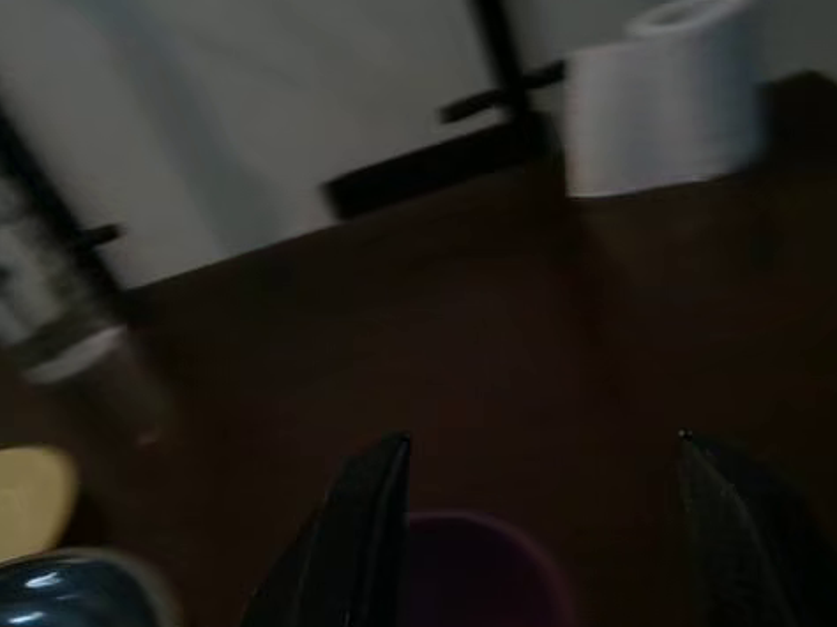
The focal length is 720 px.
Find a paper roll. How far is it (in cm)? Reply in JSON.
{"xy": [661, 105], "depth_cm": 40.6}
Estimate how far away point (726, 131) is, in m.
0.41
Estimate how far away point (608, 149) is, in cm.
43.3
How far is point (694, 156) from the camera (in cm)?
41.4
